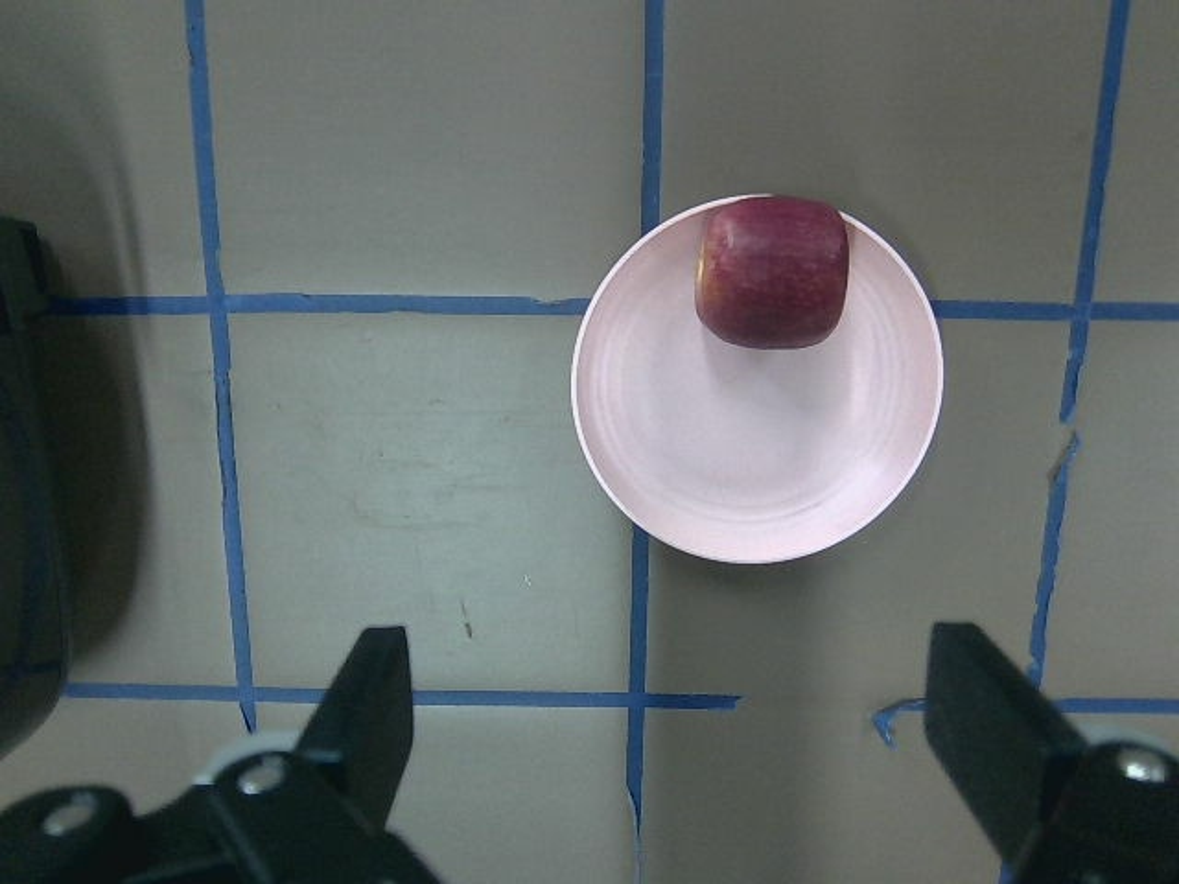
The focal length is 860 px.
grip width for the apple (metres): 0.067
